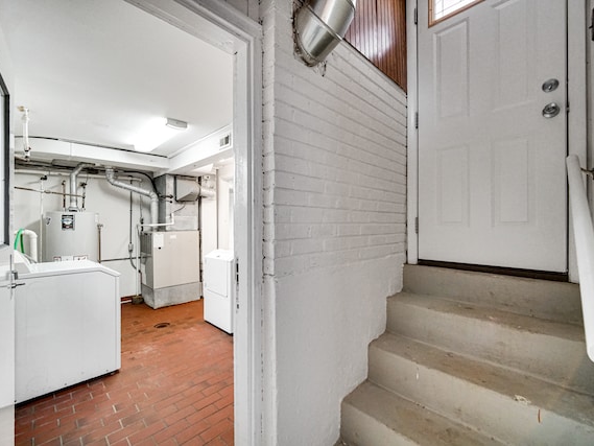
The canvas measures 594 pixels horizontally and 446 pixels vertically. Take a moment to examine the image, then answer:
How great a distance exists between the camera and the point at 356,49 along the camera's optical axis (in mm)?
1694

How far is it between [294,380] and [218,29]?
1.62 m

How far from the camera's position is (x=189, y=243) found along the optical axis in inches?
195

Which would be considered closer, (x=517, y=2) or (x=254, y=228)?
(x=254, y=228)

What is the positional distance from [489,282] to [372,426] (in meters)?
1.19

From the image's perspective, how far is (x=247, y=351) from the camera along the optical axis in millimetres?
1189

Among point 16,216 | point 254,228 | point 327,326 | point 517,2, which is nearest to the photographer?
point 254,228

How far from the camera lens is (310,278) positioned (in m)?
1.37

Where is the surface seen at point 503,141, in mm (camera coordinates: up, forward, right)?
(560, 1834, 1421)

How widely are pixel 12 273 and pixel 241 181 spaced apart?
118 cm

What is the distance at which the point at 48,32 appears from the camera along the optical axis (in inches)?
65.4

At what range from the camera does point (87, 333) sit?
91.7 inches

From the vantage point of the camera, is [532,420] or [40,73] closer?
[532,420]

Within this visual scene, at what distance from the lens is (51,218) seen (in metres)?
3.80

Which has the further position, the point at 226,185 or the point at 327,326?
the point at 226,185

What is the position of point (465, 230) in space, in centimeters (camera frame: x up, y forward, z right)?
(-6, 200, 126)

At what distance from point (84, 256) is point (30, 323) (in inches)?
87.4

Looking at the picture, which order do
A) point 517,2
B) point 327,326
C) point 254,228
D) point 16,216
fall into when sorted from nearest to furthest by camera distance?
point 254,228
point 327,326
point 517,2
point 16,216

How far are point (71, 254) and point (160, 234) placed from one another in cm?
121

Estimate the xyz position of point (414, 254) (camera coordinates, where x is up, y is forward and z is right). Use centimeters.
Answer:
(-27, 225, 100)

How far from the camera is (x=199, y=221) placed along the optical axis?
5346 mm

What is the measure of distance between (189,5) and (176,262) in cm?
446

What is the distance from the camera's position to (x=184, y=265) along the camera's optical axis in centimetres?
486
